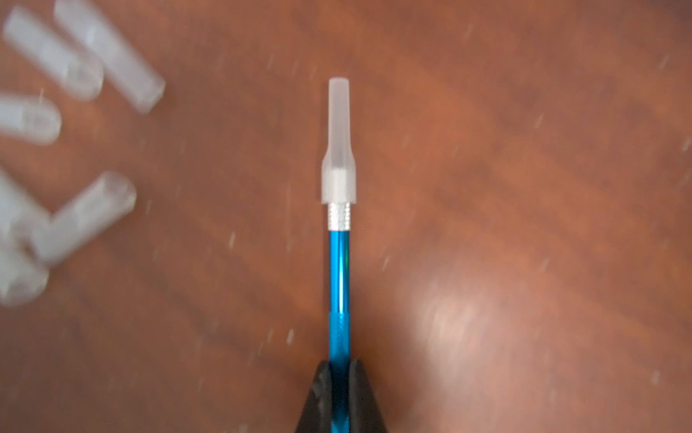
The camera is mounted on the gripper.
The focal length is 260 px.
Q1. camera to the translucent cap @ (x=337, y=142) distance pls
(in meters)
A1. Somewhere near 0.098 m.

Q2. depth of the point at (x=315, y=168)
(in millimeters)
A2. Maybe 103 mm.

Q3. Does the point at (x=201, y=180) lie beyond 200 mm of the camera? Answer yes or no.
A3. no

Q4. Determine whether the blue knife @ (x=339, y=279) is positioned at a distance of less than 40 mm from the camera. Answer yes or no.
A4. no

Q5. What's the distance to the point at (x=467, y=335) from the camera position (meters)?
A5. Estimated at 0.099 m.

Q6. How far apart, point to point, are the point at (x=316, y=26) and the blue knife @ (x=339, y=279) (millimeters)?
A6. 94 mm or so.

